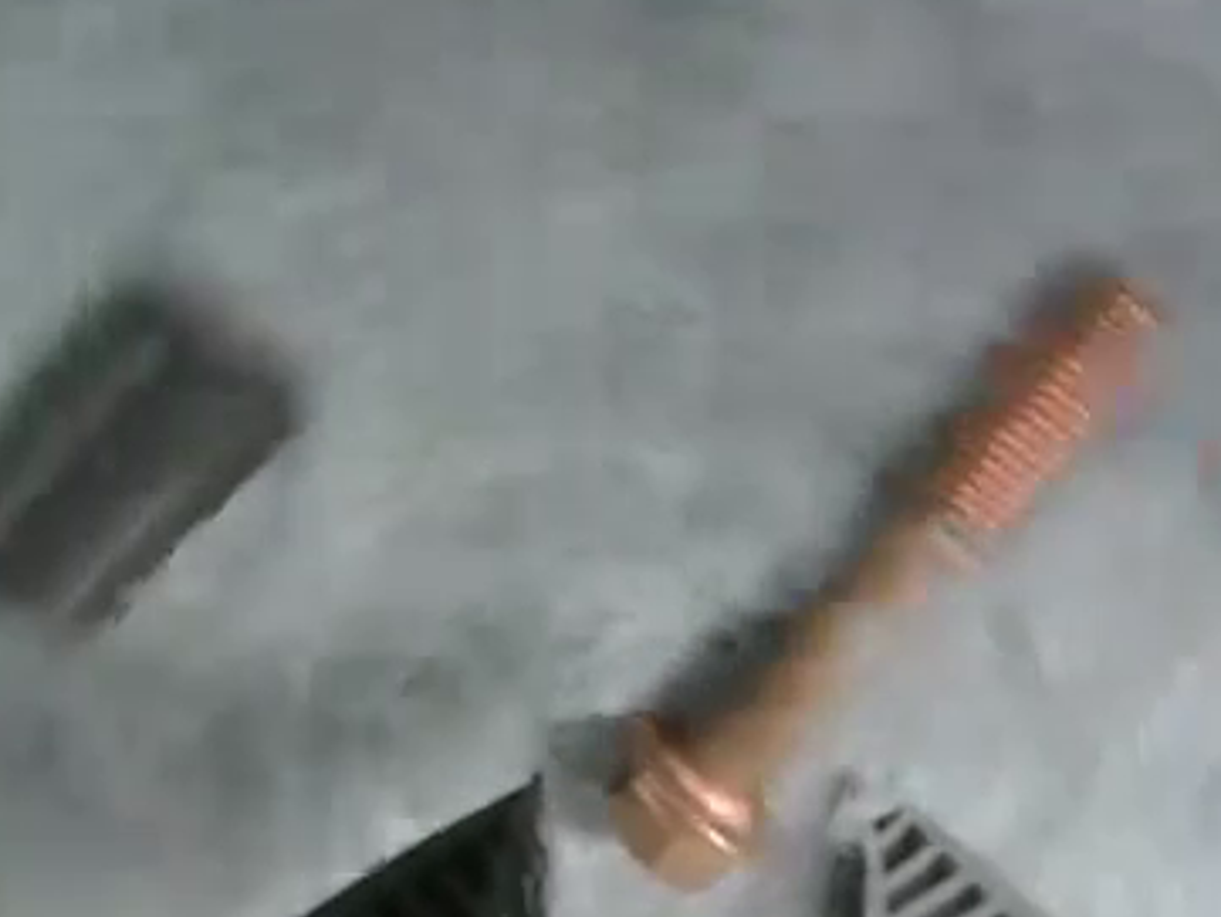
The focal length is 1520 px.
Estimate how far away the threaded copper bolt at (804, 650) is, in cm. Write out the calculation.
Actual span: about 7.6 cm
Opposite edges: (637, 856), (1110, 278)
Span in the image = sqrt((1110 - 637)^2 + (856 - 278)^2) = 747 px
Distance from the camera = focal length * actual span / span in the image = 1520 * 7.6 / 747 = 15.5 cm
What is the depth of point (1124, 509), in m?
0.157
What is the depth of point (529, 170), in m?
0.138
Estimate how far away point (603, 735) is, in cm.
16.8
